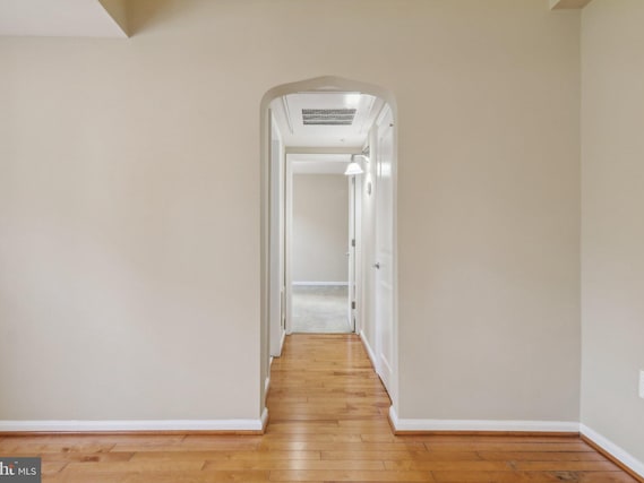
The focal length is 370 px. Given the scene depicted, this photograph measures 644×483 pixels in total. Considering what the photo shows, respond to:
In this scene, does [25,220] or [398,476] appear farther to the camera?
[25,220]

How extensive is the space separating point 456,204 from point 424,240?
28 cm

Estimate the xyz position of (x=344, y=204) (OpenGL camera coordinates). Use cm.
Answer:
(55, 90, -886)

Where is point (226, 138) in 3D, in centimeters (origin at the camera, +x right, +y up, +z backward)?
(-56, 61, -216)

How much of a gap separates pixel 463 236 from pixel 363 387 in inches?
57.3

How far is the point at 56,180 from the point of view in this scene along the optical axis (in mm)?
2159

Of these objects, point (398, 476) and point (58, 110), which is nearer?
point (398, 476)

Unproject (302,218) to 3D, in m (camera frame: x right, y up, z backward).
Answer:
(-0.46, 0.55, -8.84)

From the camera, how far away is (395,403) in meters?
2.22

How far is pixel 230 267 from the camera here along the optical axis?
218 cm

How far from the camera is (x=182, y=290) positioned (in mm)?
2175

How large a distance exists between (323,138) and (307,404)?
275cm

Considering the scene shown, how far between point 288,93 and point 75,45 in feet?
4.10

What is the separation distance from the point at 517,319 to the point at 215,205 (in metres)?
1.91

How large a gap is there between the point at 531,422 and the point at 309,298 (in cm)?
516

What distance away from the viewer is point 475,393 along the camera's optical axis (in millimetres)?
2161

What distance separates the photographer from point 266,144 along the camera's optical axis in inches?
95.9

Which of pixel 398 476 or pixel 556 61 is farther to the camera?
pixel 556 61

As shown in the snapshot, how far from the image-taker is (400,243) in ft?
7.12

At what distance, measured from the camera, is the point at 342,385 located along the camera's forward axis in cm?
291

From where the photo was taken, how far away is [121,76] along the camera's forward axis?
2154 mm
